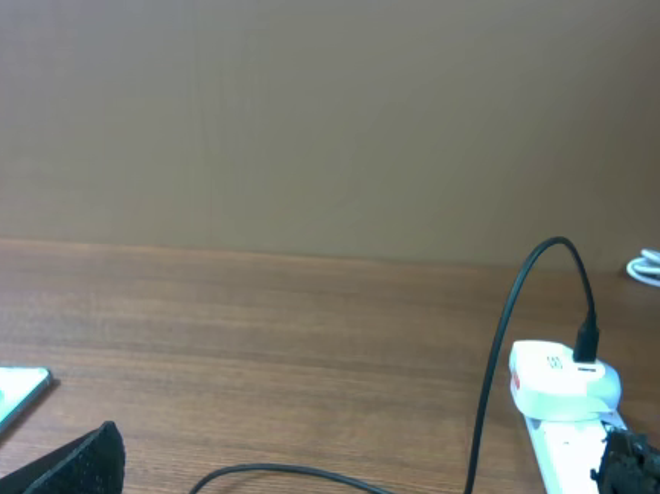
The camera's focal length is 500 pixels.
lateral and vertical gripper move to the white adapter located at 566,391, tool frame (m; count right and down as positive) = (0.14, 0.14)
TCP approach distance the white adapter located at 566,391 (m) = 0.20
